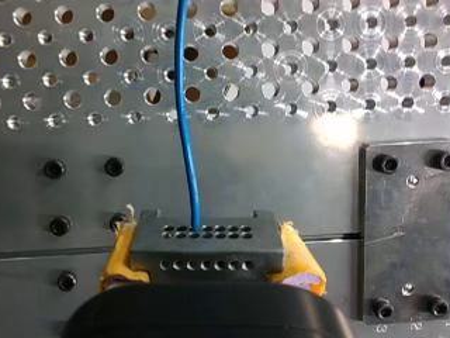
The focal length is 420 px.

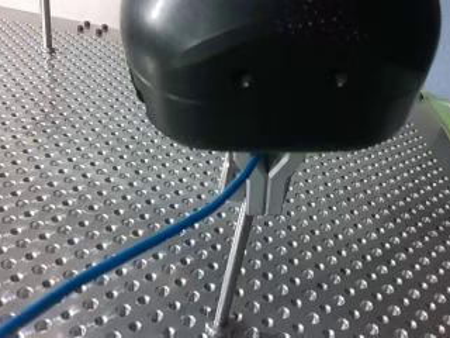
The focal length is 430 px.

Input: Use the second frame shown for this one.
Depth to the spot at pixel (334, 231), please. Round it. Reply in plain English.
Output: 36 centimeters or so.
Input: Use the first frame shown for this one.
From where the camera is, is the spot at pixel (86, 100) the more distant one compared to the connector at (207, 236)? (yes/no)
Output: yes
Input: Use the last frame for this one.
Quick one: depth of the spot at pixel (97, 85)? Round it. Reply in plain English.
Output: The spot at pixel (97, 85) sits about 53 centimeters away.
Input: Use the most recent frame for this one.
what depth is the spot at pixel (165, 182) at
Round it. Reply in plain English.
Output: It's about 38 centimeters away.
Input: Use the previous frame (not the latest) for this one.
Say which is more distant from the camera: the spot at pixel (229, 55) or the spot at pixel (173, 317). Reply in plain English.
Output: The spot at pixel (229, 55) is the more distant one.
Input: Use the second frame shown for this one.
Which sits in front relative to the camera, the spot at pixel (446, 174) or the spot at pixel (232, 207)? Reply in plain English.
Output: the spot at pixel (232, 207)
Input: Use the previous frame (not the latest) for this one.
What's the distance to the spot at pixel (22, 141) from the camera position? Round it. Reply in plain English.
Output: Roughly 21 centimeters from the viewpoint.
